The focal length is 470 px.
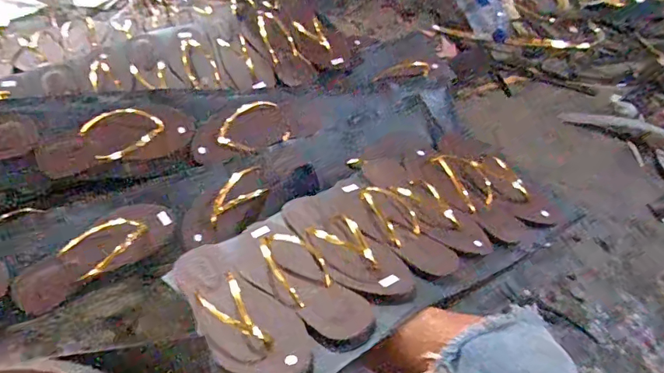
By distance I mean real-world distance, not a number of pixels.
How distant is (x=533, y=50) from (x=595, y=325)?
0.693 m

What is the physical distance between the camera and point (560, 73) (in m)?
1.128

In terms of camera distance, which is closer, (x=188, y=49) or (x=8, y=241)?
(x=8, y=241)

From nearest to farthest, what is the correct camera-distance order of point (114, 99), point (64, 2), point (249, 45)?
1. point (114, 99)
2. point (249, 45)
3. point (64, 2)

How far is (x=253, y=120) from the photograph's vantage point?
2.859 feet

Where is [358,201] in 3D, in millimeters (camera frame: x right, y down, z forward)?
(42, 24, 738)

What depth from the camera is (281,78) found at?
0.921m

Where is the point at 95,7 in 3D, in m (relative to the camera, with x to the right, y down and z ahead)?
(-0.581, -0.440, 1.148)

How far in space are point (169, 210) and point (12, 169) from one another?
27.1 centimetres

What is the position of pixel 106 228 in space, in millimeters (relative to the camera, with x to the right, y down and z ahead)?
(-362, 68, 749)

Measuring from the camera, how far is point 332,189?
772 mm

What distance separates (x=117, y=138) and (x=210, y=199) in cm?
19.9

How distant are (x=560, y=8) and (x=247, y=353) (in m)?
1.230

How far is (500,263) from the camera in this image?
767mm

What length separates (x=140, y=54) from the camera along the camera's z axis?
89.6cm

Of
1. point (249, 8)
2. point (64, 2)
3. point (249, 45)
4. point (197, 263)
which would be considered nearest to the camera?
point (197, 263)

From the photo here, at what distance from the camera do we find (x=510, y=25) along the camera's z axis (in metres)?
1.125

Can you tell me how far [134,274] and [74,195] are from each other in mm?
183

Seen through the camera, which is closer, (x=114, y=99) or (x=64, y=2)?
(x=114, y=99)

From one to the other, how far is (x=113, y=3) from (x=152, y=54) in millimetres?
379

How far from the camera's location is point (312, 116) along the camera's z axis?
906 millimetres

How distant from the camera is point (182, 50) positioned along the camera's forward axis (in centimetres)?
90.1

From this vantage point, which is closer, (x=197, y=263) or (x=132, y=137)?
(x=197, y=263)
